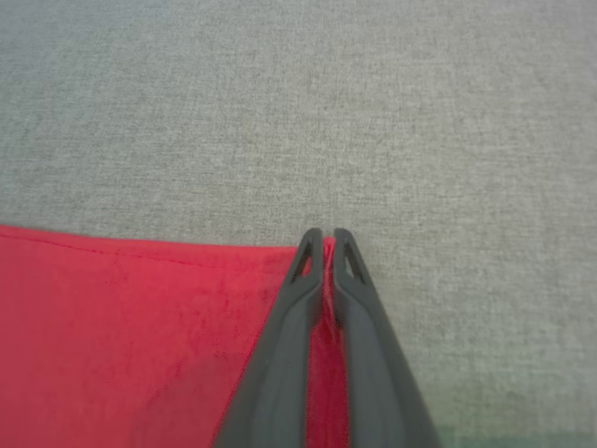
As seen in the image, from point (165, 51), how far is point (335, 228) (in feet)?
0.400

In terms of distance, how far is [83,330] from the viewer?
0.104 m

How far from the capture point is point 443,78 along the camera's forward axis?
0.396ft

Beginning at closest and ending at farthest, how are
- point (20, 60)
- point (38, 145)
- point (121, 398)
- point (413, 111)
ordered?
1. point (121, 398)
2. point (413, 111)
3. point (38, 145)
4. point (20, 60)

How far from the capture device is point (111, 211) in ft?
0.396

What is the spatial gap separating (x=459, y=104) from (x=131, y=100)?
14.0cm

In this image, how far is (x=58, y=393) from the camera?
9.9 cm

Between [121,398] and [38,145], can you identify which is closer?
[121,398]

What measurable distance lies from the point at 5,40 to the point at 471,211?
25.0 cm

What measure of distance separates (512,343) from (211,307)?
0.096 metres

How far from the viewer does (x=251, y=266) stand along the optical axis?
10.3 cm

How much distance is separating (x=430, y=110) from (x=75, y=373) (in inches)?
6.09

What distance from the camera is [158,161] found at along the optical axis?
125 mm

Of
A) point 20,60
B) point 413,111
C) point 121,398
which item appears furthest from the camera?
point 20,60

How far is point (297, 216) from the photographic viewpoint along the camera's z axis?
0.358ft

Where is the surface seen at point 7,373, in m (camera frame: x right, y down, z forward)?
(-0.095, 0.048, 0.103)

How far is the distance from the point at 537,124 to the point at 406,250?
7.6 cm

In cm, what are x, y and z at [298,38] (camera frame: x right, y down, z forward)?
(0.0, -8.6, 13.9)

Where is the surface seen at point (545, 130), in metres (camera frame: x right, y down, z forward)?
(0.097, -0.037, 0.107)

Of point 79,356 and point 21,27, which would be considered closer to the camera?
point 79,356

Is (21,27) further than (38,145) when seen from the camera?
Yes

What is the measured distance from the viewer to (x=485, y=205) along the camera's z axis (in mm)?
101

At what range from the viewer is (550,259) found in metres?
0.093
